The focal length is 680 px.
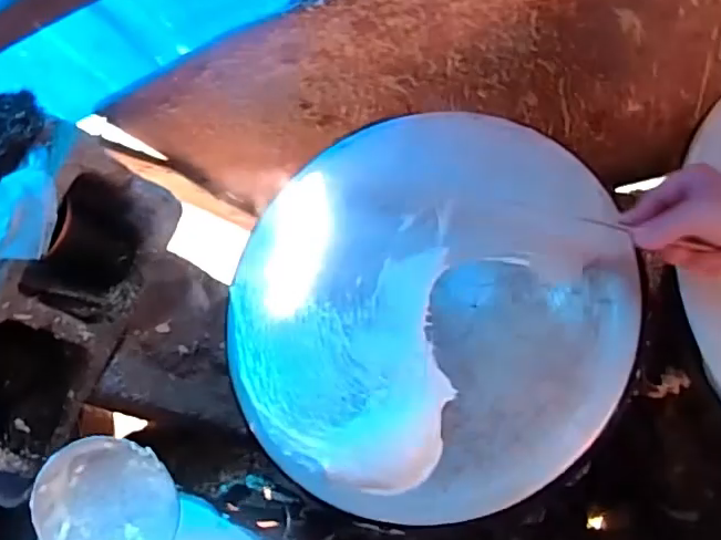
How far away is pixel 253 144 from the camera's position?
0.963 meters

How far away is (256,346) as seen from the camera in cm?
62.9

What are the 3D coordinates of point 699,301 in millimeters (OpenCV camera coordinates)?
(275, 27, 499)

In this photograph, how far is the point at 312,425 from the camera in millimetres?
583

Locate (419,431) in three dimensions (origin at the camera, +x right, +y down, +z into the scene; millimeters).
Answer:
(50, 133, 550)

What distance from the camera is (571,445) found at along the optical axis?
1.706ft

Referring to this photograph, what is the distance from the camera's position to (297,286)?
62.8 cm

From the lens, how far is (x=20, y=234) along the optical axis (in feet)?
1.915

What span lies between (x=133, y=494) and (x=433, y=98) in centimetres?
66.1

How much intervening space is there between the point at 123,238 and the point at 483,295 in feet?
1.311

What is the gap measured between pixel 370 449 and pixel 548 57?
57.0 cm

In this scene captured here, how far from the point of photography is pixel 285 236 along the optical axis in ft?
2.142

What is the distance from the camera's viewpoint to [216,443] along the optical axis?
1011 millimetres

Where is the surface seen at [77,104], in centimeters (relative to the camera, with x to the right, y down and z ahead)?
(-36.0, -21.4, 80.3)

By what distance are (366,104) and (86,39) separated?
384 millimetres

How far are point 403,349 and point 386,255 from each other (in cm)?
8.6

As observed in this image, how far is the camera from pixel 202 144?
3.034ft
